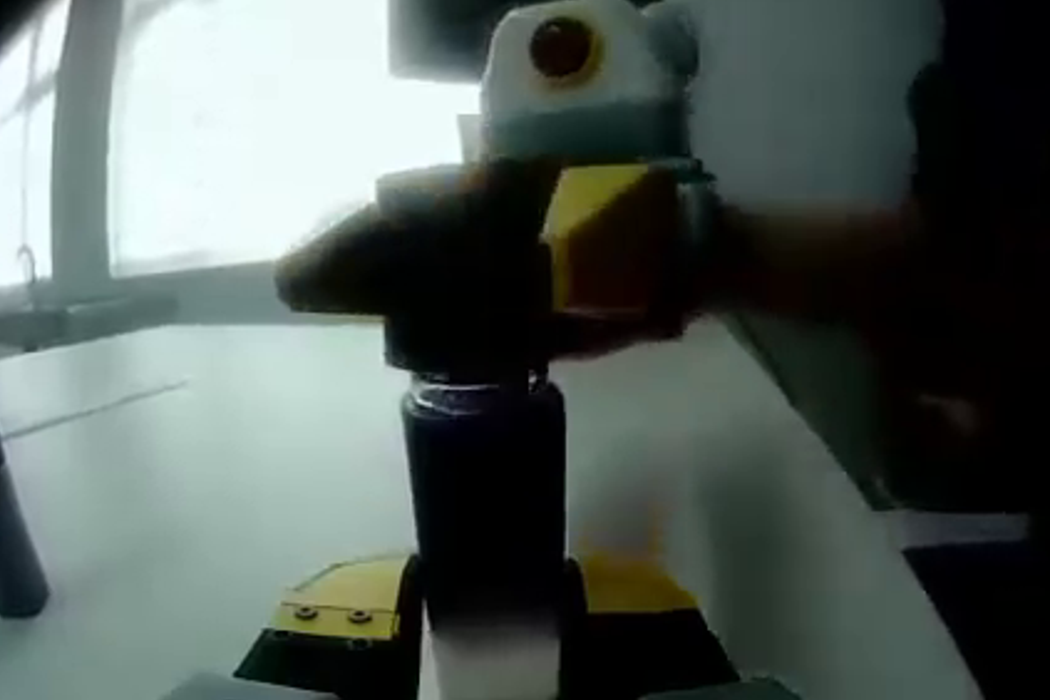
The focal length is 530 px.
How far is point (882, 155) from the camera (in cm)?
89.0
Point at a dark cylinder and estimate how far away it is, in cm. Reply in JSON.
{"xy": [485, 445], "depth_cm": 9.0}
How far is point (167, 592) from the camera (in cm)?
16.2
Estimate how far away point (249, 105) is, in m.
1.517
